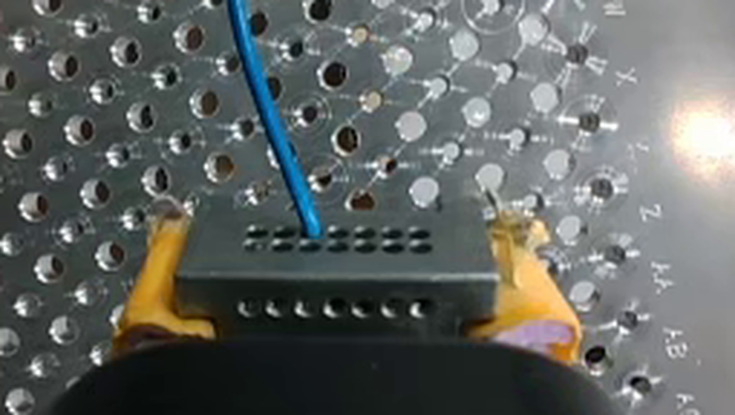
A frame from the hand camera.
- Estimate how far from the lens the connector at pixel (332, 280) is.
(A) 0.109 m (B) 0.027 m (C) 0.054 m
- A
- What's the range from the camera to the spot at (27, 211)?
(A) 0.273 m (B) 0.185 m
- A
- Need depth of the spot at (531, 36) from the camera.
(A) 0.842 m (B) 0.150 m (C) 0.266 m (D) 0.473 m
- C
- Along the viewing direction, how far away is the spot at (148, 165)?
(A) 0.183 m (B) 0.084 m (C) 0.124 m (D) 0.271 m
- D
